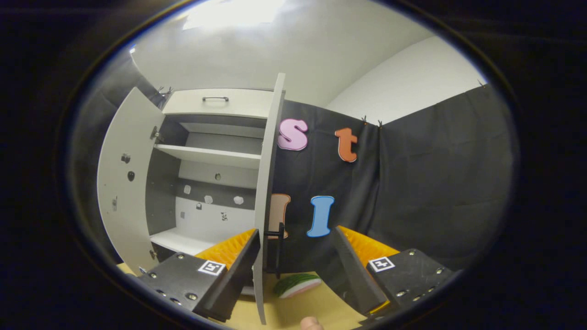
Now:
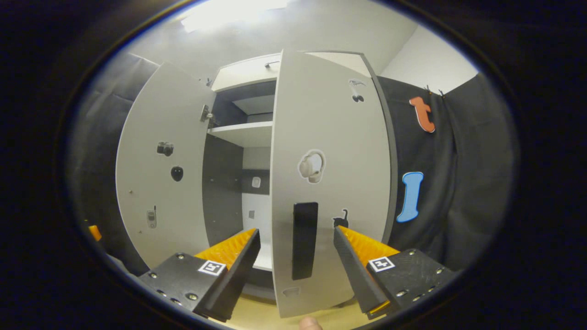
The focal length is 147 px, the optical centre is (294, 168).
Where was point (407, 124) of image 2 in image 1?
[325, 153]
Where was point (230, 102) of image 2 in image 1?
[177, 123]
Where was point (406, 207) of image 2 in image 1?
[315, 225]
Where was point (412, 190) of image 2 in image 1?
[322, 211]
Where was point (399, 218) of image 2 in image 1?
[309, 233]
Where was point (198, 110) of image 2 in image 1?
[149, 129]
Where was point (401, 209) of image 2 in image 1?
[311, 226]
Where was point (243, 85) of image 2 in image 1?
[184, 114]
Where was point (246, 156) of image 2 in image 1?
[181, 167]
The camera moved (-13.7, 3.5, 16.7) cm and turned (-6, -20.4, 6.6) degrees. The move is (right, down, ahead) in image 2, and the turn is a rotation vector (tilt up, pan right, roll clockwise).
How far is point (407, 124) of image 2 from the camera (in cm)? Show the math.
Match in image 1: (325, 153)
Lens distortion: too large to triangulate
Depth: about 59.9 cm
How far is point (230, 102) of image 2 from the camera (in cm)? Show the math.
Match in image 1: (177, 123)
Lens distortion: too large to triangulate
Depth: about 48.6 cm
